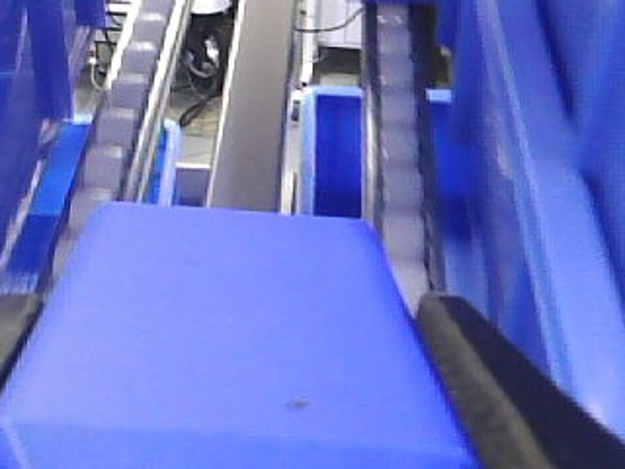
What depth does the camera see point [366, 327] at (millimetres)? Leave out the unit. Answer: 105
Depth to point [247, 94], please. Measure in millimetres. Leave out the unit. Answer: 567
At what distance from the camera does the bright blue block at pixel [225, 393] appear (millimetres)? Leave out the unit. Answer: 88
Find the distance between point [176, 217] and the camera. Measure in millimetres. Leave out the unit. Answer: 123
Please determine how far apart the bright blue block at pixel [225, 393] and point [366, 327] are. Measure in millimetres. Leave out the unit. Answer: 22
